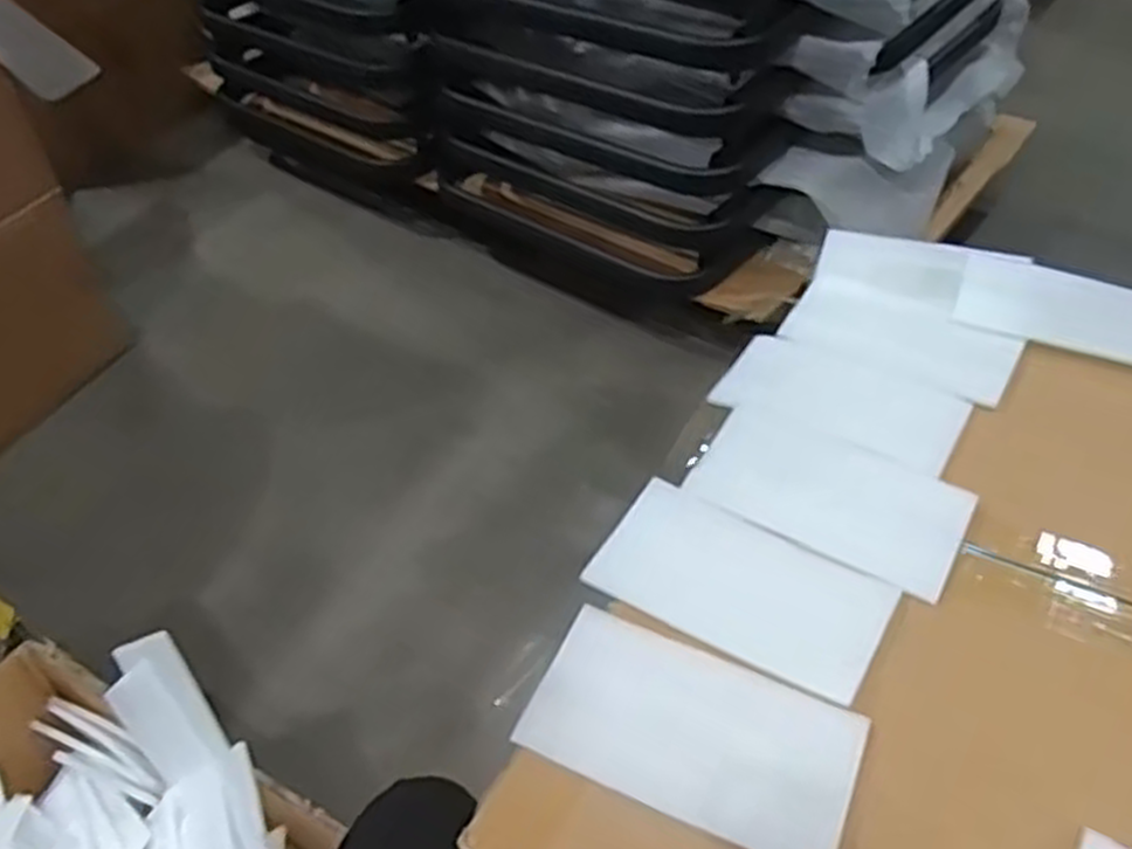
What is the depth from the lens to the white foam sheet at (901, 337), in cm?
60.4
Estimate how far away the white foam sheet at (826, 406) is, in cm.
56.3
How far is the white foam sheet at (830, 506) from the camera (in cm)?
50.6
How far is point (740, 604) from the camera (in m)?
0.459
